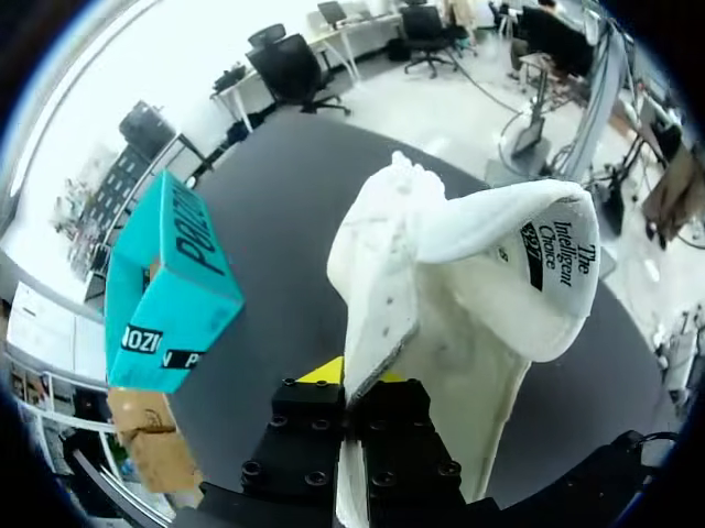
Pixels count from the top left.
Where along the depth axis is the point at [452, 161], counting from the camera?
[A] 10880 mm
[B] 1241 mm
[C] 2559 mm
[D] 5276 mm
B
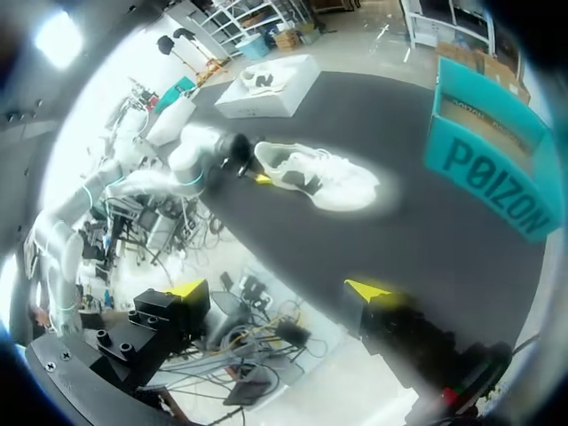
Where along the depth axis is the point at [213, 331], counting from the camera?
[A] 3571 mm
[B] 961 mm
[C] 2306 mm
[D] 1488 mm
B
